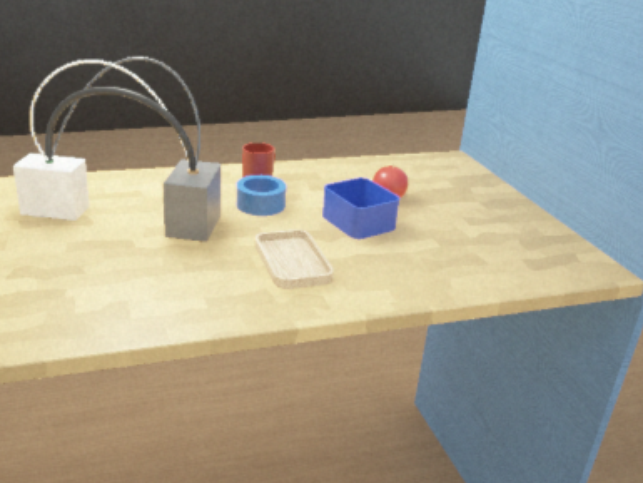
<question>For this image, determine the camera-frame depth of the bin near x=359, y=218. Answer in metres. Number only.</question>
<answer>1.30</answer>
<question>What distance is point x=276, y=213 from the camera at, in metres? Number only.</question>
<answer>1.39</answer>
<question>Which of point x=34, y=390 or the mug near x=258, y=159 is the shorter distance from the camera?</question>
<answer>mug near x=258, y=159</answer>
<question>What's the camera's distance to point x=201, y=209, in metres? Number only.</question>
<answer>1.23</answer>
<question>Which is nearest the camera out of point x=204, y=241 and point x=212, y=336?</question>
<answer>point x=212, y=336</answer>
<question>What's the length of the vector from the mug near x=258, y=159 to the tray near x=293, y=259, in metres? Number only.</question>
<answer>0.32</answer>
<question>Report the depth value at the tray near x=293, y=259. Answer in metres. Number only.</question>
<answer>1.22</answer>
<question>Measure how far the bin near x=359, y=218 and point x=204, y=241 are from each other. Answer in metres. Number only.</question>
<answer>0.30</answer>
